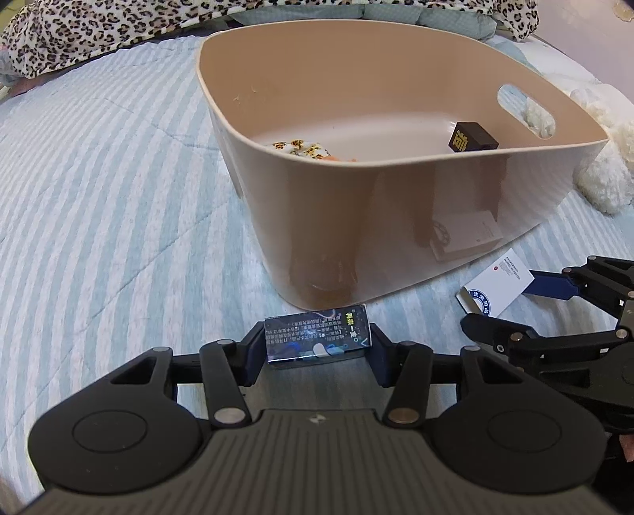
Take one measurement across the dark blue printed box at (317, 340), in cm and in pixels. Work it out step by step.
Actual size ≈ 2.1 cm
Edges: (314, 312), (320, 358)
Size in the image = √((320 − 314)² + (358 − 312)²) = 46 px
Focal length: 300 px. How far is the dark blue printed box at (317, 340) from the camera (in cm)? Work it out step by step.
Distance from the camera = focal length × actual size / size in the image = 300 × 2.1 / 46 = 13.7 cm
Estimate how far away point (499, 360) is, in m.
0.08
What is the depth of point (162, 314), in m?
0.16
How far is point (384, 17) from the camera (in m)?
0.51
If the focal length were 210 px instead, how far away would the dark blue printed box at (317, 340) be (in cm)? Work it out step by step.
Distance from the camera = focal length × actual size / size in the image = 210 × 2.1 / 46 = 9.6 cm
